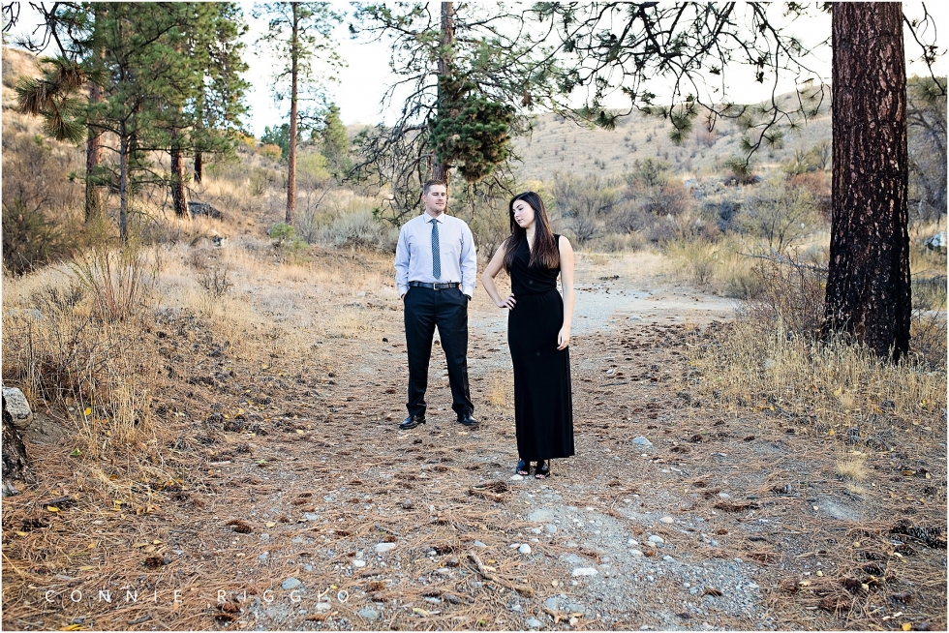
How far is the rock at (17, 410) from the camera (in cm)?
400.4
